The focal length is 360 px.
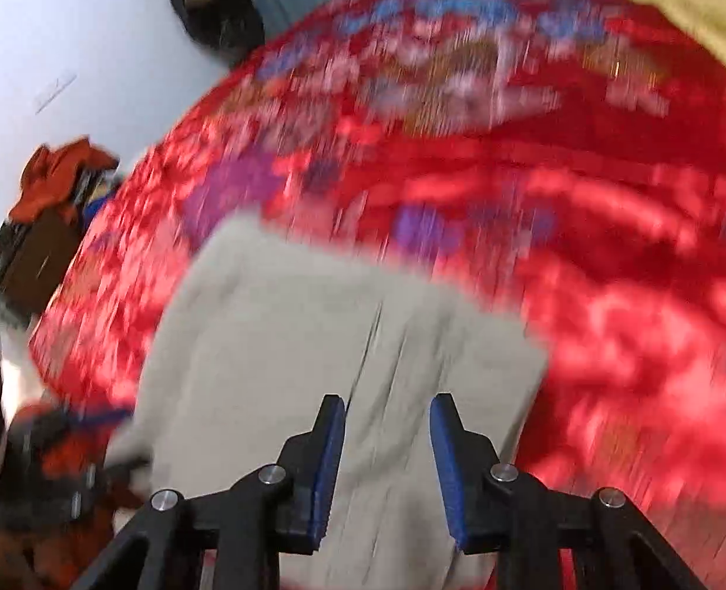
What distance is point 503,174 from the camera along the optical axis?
0.969ft

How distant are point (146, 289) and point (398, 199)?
315mm

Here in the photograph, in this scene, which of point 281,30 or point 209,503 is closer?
point 209,503

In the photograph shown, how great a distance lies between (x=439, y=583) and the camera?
13.6 cm

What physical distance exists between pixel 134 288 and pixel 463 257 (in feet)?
1.306

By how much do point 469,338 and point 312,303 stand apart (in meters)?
0.104

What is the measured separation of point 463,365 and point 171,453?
213 millimetres

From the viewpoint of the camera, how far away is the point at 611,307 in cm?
19.5

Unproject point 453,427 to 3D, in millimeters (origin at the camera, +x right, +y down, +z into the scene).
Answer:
(27, 39, 100)

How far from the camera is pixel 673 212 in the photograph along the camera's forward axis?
0.698ft

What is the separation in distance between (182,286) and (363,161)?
221 millimetres

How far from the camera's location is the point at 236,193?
0.422 m

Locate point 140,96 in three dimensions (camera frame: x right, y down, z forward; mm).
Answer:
(-1418, -1262, 1695)

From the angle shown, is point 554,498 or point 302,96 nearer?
point 554,498

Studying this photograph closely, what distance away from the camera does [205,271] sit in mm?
281

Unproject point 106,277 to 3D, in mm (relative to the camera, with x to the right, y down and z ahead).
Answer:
(-401, -32, 459)

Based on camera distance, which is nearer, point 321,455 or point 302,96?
point 321,455

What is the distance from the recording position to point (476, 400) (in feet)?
0.561

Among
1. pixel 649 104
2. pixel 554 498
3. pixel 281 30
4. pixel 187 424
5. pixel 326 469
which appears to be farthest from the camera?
pixel 281 30

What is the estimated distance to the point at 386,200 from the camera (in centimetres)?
32.2

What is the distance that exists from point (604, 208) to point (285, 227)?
0.963 ft

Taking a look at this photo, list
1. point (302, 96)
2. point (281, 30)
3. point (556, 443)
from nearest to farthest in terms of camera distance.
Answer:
point (556, 443), point (302, 96), point (281, 30)

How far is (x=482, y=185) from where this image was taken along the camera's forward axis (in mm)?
294
